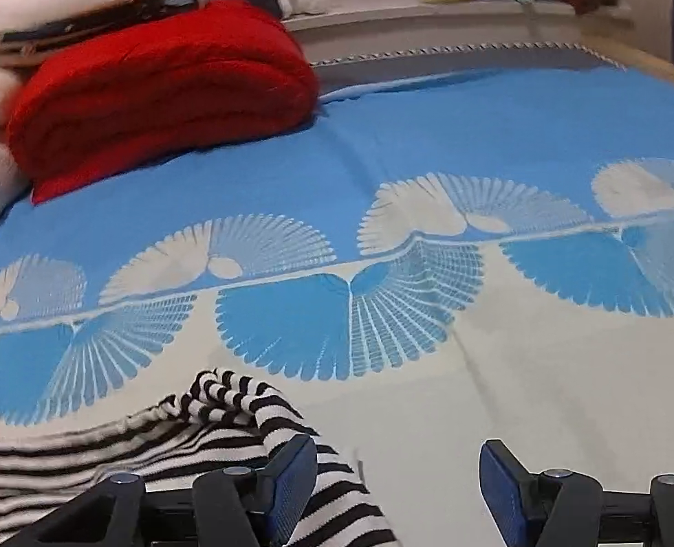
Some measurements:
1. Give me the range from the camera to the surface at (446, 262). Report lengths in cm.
The camera is 48.9 cm from the surface at (446, 262).
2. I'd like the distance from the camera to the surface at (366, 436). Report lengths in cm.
33.6 cm, roughly.
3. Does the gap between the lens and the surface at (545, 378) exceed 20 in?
Nope.
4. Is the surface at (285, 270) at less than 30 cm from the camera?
Nope.
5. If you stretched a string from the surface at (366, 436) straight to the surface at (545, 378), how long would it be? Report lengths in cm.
roughly 13.8 cm
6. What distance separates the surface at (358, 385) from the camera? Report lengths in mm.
The depth is 377 mm.
